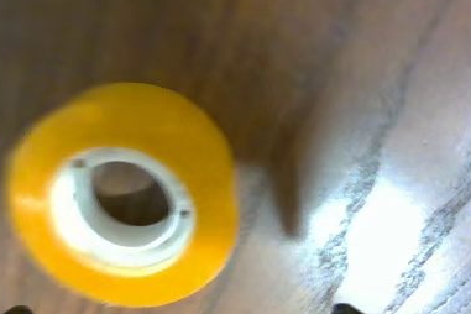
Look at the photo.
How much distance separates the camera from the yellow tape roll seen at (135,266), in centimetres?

10.3 centimetres

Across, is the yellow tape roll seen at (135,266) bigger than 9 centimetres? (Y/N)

N

